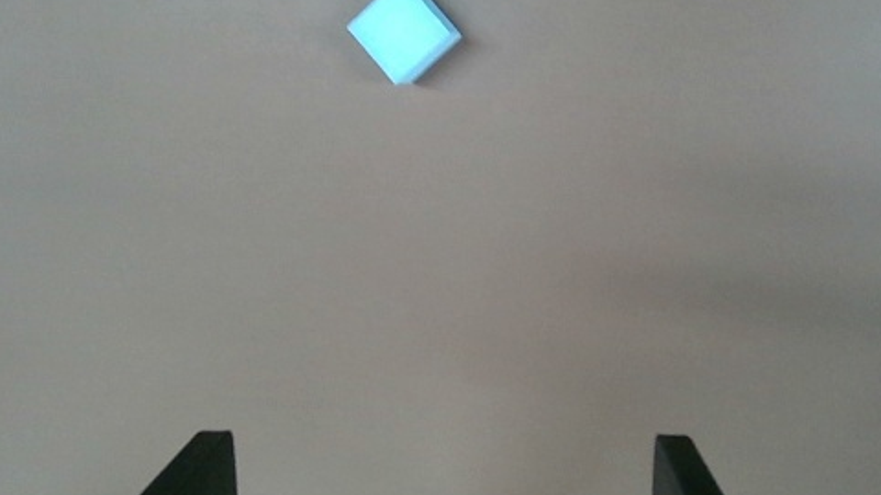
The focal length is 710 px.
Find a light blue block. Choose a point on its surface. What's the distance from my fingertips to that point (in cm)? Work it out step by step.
Where the fingertips would meet: pixel (443, 476), depth ≈ 16.4 cm
Light blue block: pixel (402, 30), depth ≈ 55.9 cm
Forward = object depth − fingertip depth = 55.9 − 16.4 = 39.5 cm
Right of the fingertips ≈ -5.7 cm
Down from the fingertips ≈ -20.2 cm
Total distance = √(forward² + right² + down²) = √(39.5² + (-5.7)² + (-20.2)²) = 44.7 cm
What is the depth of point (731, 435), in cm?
65.9
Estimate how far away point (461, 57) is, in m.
0.617
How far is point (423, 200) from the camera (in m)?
0.647
